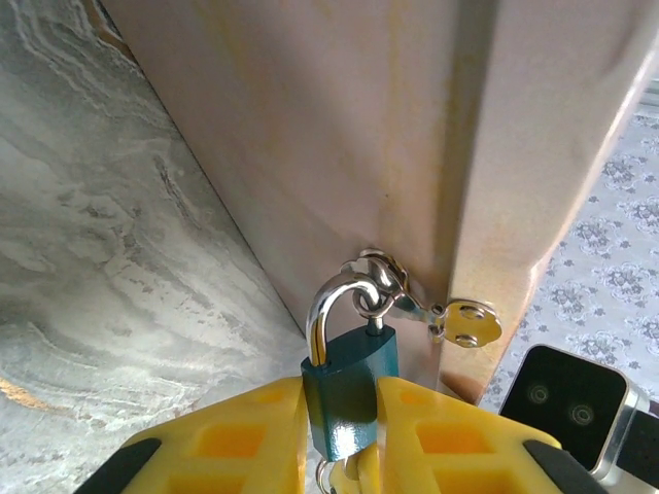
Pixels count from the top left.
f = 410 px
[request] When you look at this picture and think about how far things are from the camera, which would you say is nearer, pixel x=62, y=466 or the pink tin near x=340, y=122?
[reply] pink tin near x=340, y=122
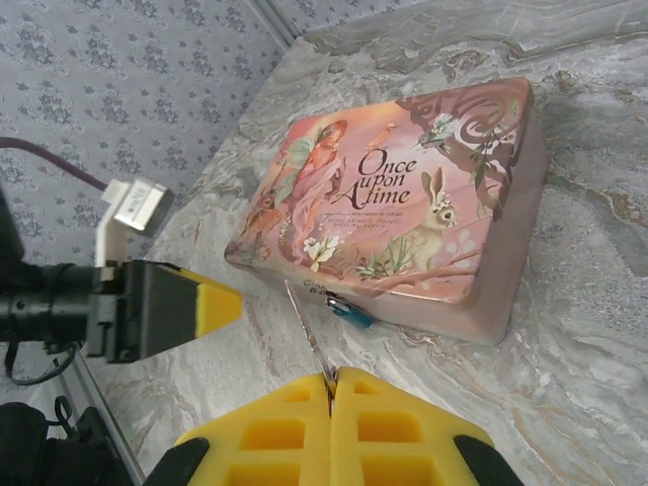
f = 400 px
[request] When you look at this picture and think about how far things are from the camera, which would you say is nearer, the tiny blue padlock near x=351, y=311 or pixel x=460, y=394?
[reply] pixel x=460, y=394
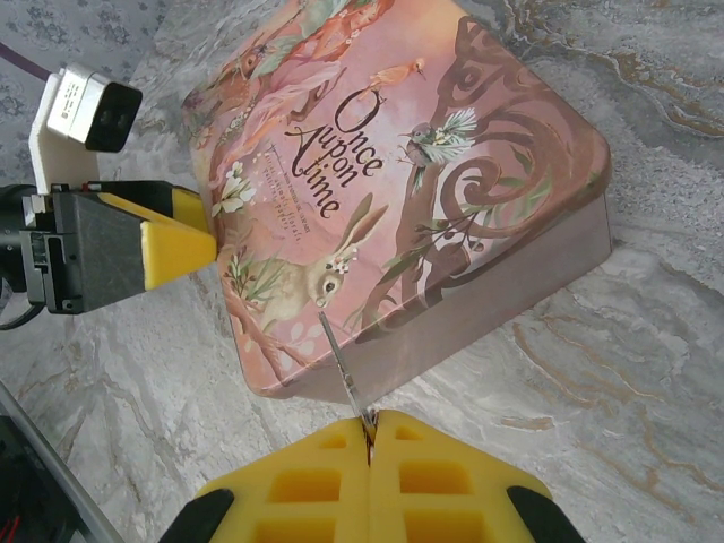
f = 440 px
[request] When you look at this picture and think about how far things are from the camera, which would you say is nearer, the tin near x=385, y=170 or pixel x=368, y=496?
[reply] pixel x=368, y=496
